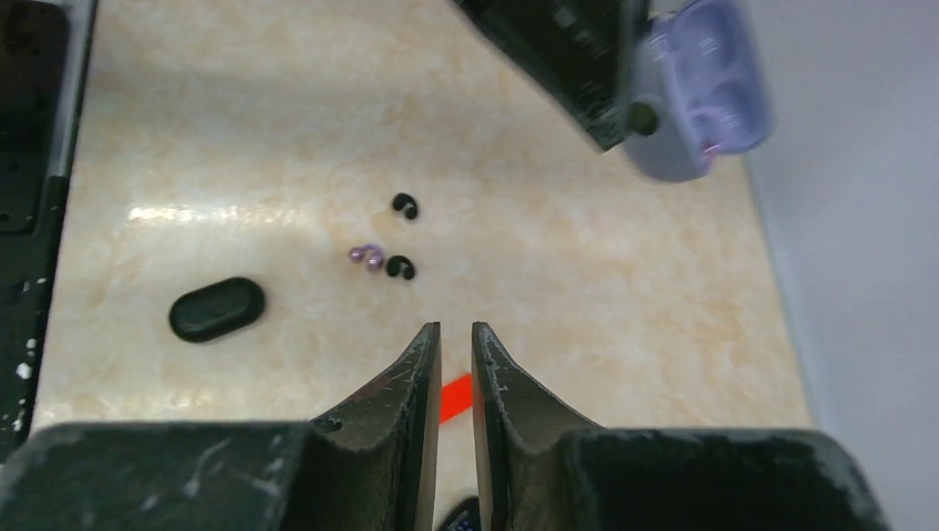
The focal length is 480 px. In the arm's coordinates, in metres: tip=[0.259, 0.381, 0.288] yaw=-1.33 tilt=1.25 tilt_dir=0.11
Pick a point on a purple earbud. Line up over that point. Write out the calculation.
Purple earbud: at (370, 249)
Where the gripper would land: (344, 402)
Gap right in the image: about 0.009 m
Gap up in the image: about 0.130 m
Image right, in the arm's axes = (cos(yaw), sin(yaw)) = (cos(-1.33), sin(-1.33)) = (0.238, -0.971)
Image up, in the arm's axes = (-sin(yaw), cos(yaw)) = (0.971, 0.238)
Move = gap right * image right + gap up * image up = 0.009 * (0.238, -0.971) + 0.130 * (0.971, 0.238) = (0.128, 0.022) m
Goal = tip + move = (0.259, 0.381) + (0.128, 0.022) = (0.387, 0.403) m
Length of the move = sqrt(0.128^2 + 0.022^2) = 0.130 m
Lined up before the move (within 0.02 m)? 0.130 >= 0.02, so no
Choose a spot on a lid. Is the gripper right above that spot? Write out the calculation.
Lid: at (712, 71)
Where the gripper would land: (344, 402)
Gap right in the image: about 0.086 m
Gap up in the image: about 0.098 m
Image right, in the arm's axes = (cos(yaw), sin(yaw)) = (cos(-1.33), sin(-1.33)) = (0.238, -0.971)
Image up, in the arm's axes = (-sin(yaw), cos(yaw)) = (0.971, 0.238)
Move = gap right * image right + gap up * image up = 0.086 * (0.238, -0.971) + 0.098 * (0.971, 0.238) = (0.116, -0.060) m
Goal = tip + move = (0.259, 0.381) + (0.116, -0.060) = (0.375, 0.321) m
Length of the move = sqrt(0.116^2 + (-0.060)^2) = 0.131 m
Lined up (within 0.02 m)? 0.131 >= 0.02, so no
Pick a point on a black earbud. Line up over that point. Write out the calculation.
Black earbud: at (399, 260)
Where the gripper would land: (344, 402)
Gap right in the image: about 0.035 m
Gap up in the image: about 0.121 m
Image right, in the arm's axes = (cos(yaw), sin(yaw)) = (cos(-1.33), sin(-1.33)) = (0.238, -0.971)
Image up, in the arm's axes = (-sin(yaw), cos(yaw)) = (0.971, 0.238)
Move = gap right * image right + gap up * image up = 0.035 * (0.238, -0.971) + 0.121 * (0.971, 0.238) = (0.126, -0.005) m
Goal = tip + move = (0.259, 0.381) + (0.126, -0.005) = (0.385, 0.376) m
Length of the move = sqrt(0.126^2 + (-0.005)^2) = 0.126 m
Lined up before the move (within 0.02 m)? 0.126 >= 0.02, so no
